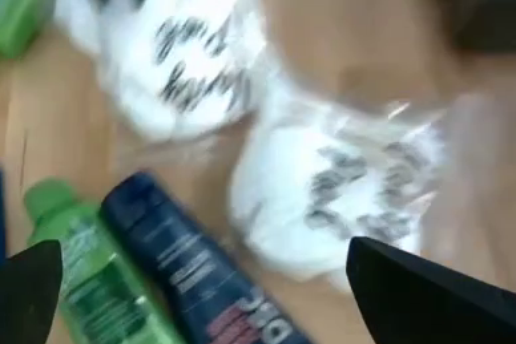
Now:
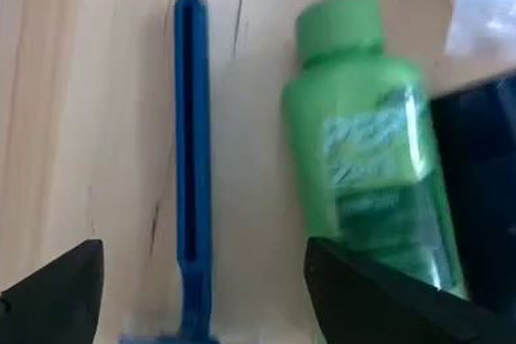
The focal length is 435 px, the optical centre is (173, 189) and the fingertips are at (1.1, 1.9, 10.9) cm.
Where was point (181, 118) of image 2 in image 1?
out of view
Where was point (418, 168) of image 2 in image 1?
[106, 257]
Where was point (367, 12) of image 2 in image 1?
[60, 186]
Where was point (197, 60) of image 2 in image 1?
out of view
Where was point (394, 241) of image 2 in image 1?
[109, 303]
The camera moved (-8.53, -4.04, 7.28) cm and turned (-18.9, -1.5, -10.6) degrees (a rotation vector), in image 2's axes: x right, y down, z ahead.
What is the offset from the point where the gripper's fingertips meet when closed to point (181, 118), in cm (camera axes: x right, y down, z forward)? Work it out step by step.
In image 1: out of view, so can't triangulate
Depth ≈ 12.9 cm
Right of the camera = (x - centre x) · depth / focal length = (181 - 173) · 12.9 / 435 = 0.2 cm
Down from the camera = (y - centre y) · depth / focal length = (118 - 189) · 12.9 / 435 = -2.1 cm
Offset = (right, down, depth) - fingertips = (0.2, -2.1, 12.9) - (1.1, 1.9, 10.9) = (-0.9, -4.0, 2.0) cm
Between the fingers? no
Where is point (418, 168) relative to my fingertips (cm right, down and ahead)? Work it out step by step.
In image 1: (106, 257)
Lens distortion: small
With the camera's turn undone = (106, 257) rotated by (18.9, 1.5, 10.6) degrees = (119, 100)
Disparity in x = 119 - 418 = -299 px
Pixels from centre = 119 - 173 = -54 px
Depth = (focal length · move right - pixels from centre · move ahead) / disparity = (435 · (-8.53) - (-54) · 7.28) / (-299) = (-3710.55 - (-393.12)) / (-299) = -3317.43 / (-299) = 11.1 cm
Right of the camera = (x - centre x) · depth / focal length = (418 - 173) · 11.1 / 435 = 6.3 cm
Down from the camera = (y - centre y) · depth / focal length = (168 - 189) · 11.1 / 435 = -0.5 cm
Offset = (right, down, depth) - fingertips = (6.3, -0.5, 11.1) - (1.1, 1.9, 10.9) = (5.2, -2.4, 0.2) cm
Between the fingers? no
